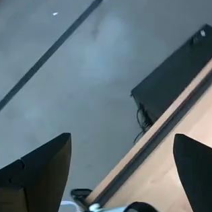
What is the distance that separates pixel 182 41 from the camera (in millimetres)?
1533

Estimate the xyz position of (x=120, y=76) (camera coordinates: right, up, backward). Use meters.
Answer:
(0.101, 0.214, -1.576)

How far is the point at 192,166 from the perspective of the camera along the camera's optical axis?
0.285 feet

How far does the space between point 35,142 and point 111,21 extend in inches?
44.63

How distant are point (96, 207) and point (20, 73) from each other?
5.458 ft

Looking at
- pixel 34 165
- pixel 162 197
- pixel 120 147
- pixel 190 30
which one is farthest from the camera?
pixel 190 30

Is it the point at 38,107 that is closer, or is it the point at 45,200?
the point at 45,200

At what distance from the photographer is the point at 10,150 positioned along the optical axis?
1601 mm

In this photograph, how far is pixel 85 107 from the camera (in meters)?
1.561

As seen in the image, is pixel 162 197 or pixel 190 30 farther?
pixel 190 30

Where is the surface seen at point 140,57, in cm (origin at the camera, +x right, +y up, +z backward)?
(24.8, 35.2, -158.5)

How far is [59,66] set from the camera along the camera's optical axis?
5.799 feet

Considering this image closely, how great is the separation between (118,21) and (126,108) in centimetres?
76.2

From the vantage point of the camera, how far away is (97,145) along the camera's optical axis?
143.2cm

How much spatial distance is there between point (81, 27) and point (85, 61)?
35.2 cm

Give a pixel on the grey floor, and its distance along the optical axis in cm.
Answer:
[53,69], 177.0 cm

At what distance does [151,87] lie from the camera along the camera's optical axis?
93.1 centimetres

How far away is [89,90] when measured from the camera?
5.258 feet
